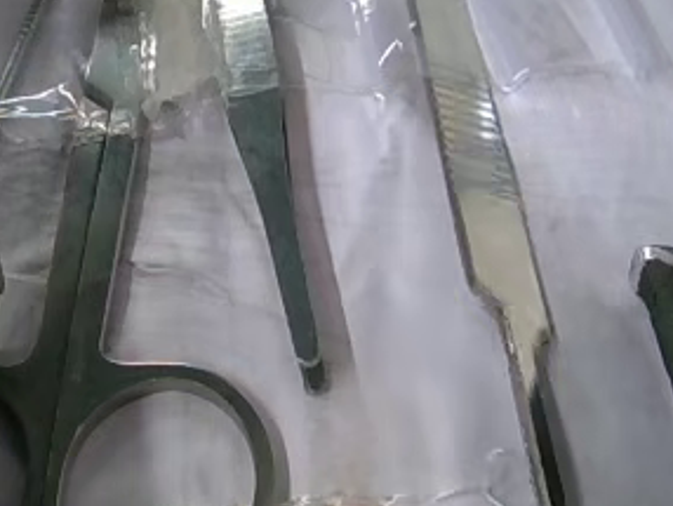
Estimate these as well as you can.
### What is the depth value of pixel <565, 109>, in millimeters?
I'd estimate 124 mm.

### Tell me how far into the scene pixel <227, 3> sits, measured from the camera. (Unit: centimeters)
13.4 cm.

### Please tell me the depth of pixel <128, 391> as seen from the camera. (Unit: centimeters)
Its depth is about 9.9 cm.

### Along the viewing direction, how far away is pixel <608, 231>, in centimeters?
Somewhere near 11.3 cm.

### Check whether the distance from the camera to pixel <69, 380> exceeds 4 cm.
Yes.

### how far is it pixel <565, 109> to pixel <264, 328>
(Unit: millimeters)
I'd say 50 mm.

